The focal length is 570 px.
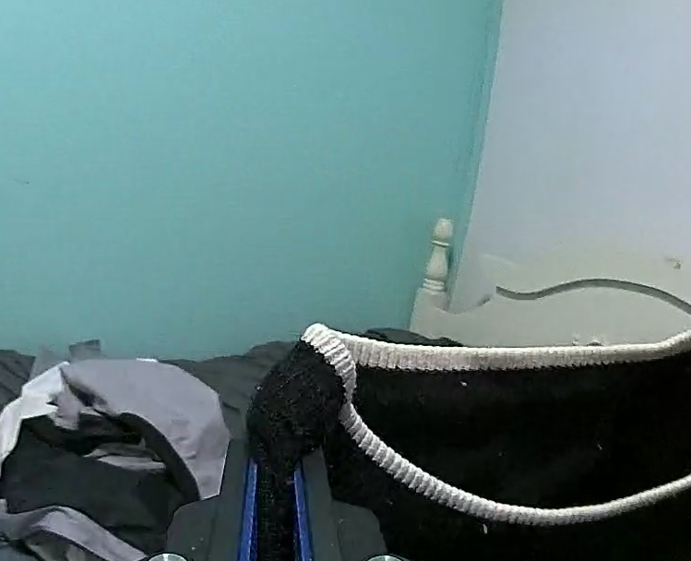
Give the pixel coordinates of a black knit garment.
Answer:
[529, 488]

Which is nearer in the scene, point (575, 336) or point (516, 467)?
point (516, 467)

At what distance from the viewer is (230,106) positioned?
1222 mm

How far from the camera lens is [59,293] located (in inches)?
45.08

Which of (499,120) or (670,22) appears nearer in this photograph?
(670,22)

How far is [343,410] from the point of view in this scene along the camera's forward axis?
0.423 feet

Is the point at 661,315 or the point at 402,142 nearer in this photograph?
the point at 661,315

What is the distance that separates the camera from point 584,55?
1.233 m

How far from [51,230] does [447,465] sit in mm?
1165

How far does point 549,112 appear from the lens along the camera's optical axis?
1335 mm

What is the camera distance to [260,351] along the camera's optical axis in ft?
4.444

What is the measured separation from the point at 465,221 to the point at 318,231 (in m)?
0.460

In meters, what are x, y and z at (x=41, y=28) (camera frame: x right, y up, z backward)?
(-0.611, 0.536, -0.974)

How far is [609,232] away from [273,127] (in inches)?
31.53

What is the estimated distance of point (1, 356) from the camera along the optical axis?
3.428 feet

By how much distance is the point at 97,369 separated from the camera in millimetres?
977

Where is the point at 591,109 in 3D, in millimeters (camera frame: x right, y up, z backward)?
(591, 404, -1220)

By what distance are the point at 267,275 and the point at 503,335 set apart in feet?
1.937
